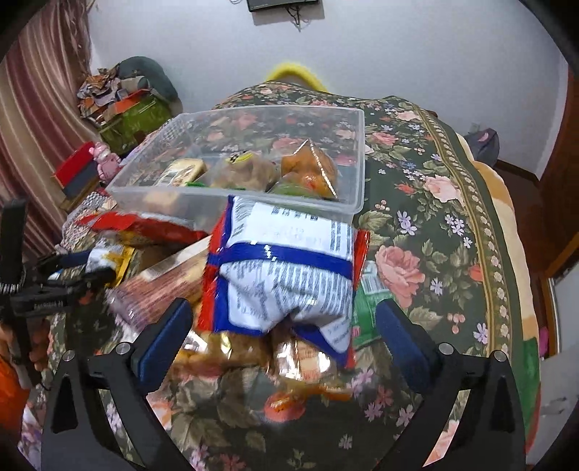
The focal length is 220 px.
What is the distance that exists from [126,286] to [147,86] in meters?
1.74

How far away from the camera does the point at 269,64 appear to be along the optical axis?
106.6cm

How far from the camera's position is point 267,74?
112.2 cm

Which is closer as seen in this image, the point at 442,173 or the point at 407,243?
the point at 407,243

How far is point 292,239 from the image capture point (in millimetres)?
113

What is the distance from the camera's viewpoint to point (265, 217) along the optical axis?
4.74 inches

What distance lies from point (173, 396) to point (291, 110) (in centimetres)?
30.4

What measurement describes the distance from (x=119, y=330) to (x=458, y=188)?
41.5 centimetres

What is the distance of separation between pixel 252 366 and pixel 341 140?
0.25 meters

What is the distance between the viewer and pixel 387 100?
43.8 cm

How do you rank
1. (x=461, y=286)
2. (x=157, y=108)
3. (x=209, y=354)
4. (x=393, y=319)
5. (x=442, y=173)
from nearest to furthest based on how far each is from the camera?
(x=393, y=319) → (x=209, y=354) → (x=461, y=286) → (x=442, y=173) → (x=157, y=108)

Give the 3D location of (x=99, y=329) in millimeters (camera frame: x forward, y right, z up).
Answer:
(167, -199, -96)

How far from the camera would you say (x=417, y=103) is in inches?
39.91

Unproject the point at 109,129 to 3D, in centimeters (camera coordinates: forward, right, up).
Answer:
(109.3, -124.8, 80.0)

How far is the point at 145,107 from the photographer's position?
1.16 m

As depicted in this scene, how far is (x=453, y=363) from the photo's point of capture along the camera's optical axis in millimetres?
50

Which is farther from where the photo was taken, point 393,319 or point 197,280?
point 197,280

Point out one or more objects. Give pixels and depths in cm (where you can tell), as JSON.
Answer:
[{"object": "clear plastic bin", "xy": [358, 159]}, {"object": "white-and-blue packet", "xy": [282, 275], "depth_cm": 10.0}]
